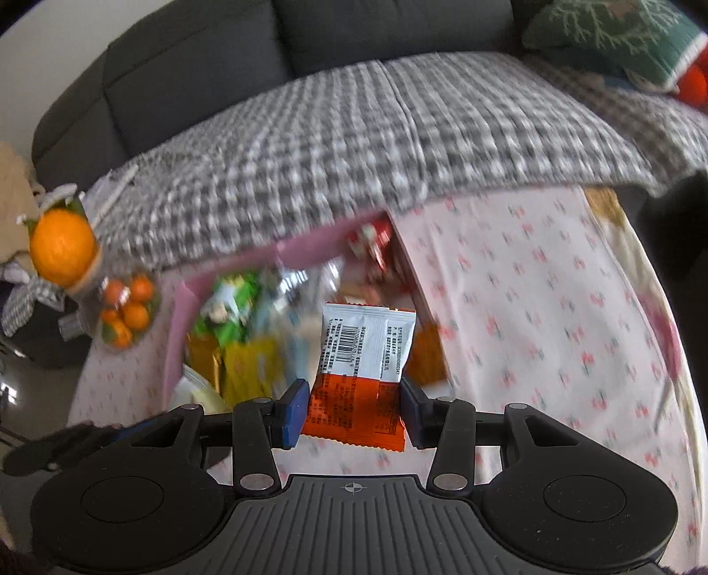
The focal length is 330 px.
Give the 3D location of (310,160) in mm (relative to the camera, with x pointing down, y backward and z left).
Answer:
(-179, -380, 55)

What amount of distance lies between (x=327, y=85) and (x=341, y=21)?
194 millimetres

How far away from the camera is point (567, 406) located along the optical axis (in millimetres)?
212

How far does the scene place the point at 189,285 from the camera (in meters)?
0.358

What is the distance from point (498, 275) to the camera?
297mm

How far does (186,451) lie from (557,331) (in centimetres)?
28.4

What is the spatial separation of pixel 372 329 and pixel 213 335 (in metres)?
0.208

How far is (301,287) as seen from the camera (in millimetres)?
313

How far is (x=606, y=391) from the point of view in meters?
0.206

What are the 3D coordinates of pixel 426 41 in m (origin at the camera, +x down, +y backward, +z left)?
(-0.594, -0.557, -0.162)

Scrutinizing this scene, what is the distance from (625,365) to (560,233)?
15.9 centimetres

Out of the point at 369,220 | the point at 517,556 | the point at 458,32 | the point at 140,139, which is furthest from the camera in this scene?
the point at 140,139

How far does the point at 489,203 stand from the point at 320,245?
195 millimetres

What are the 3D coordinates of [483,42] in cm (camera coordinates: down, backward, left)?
(-60.8, -54.0, -29.9)

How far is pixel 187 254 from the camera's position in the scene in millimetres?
414

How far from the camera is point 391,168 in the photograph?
0.353 meters

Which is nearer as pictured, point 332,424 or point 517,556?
point 517,556

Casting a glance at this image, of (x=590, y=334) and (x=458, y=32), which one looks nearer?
(x=590, y=334)

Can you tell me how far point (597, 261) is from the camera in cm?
27.2

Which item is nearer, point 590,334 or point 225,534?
point 225,534

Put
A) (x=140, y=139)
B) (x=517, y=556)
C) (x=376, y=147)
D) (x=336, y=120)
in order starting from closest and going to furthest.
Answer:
(x=517, y=556)
(x=376, y=147)
(x=336, y=120)
(x=140, y=139)

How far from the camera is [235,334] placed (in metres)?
0.304
